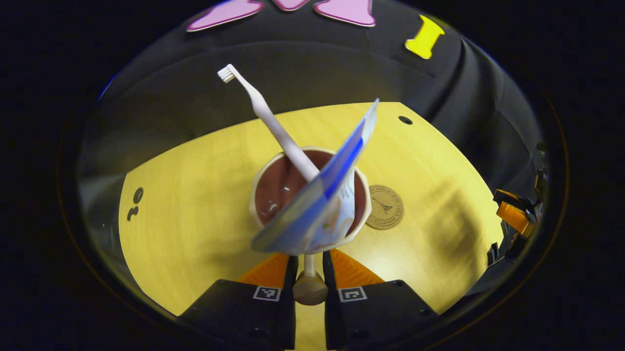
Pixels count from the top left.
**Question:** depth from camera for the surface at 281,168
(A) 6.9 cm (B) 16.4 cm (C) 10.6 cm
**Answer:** C

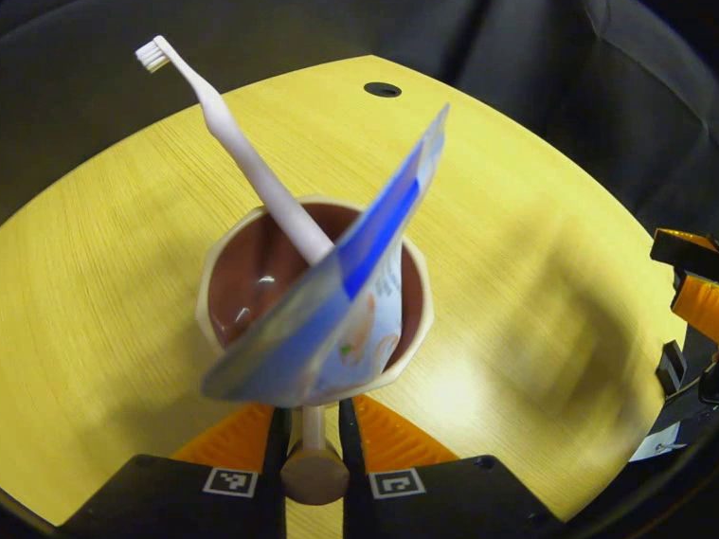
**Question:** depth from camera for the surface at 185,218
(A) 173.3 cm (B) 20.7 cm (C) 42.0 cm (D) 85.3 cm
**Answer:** B

